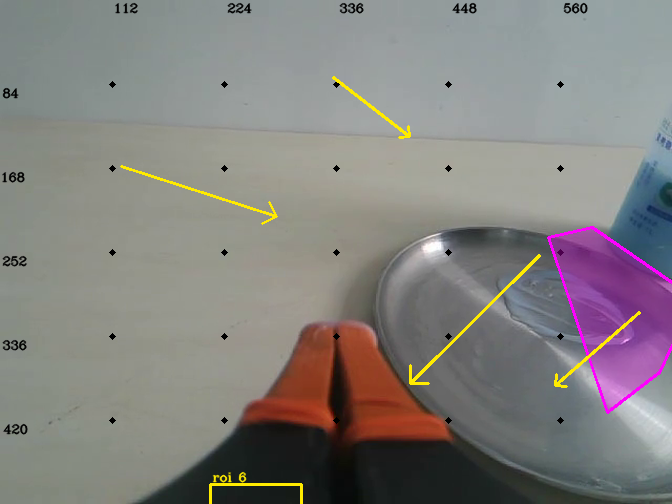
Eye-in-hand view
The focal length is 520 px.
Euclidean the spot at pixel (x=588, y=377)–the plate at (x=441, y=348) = 10.2 centimetres
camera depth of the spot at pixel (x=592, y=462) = 30.7 centimetres
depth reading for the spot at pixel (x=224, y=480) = 6.1 centimetres
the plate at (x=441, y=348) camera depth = 37.1 centimetres
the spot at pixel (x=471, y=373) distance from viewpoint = 35.6 centimetres
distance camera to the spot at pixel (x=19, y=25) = 56.5 centimetres
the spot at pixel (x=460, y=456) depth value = 7.2 centimetres
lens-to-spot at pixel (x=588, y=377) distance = 36.4 centimetres
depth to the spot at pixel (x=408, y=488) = 6.2 centimetres
